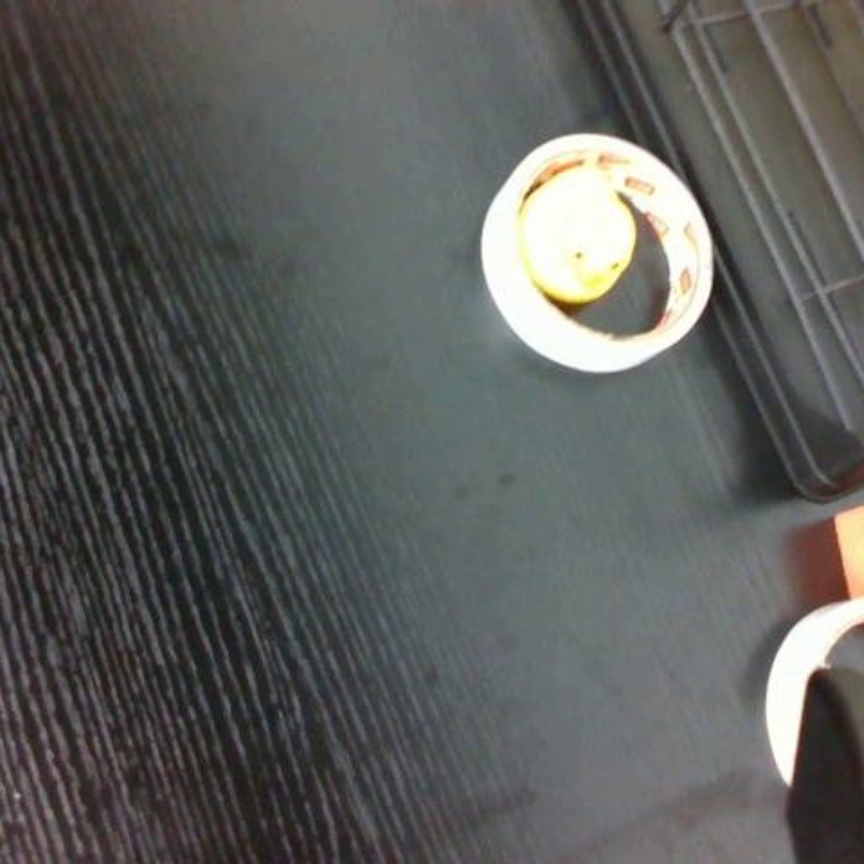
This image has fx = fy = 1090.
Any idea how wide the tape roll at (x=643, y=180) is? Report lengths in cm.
Probably around 9.1cm.
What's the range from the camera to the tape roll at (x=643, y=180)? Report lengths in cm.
45.0cm, roughly.
